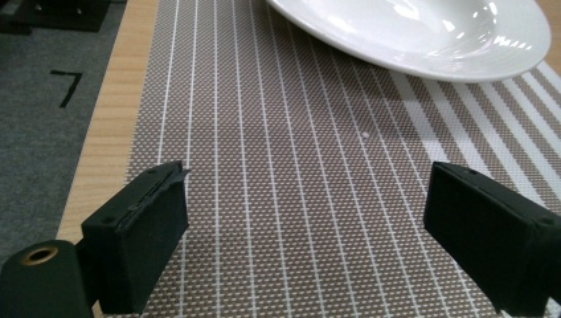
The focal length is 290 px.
Query: depth of the point at (318, 25)
A rough figure will do.
Result: 14 centimetres.
Query: whats closer to the camera the point at (428, 72) or the point at (90, 212)
Result: The point at (90, 212).
Query: I'm wondering how far the point at (450, 208) is from the point at (64, 167). A rough figure will do.
Result: 97 centimetres.
Query: Is the point at (64, 167) nearer the camera than the point at (261, 259), or is it the reverse?
Result: The point at (261, 259).
Query: Camera-to-point at (450, 208) range? A rough figure will do.
Result: 8 centimetres.
Query: What is the true 3D distance from the point at (428, 72) to the point at (90, 212)? A rough figure will do.
Result: 16 centimetres.
Query: If you measured straight from the point at (318, 25) to the point at (265, 215) with a ruler, what would you get? A rough figure will do.
Result: 10 centimetres.
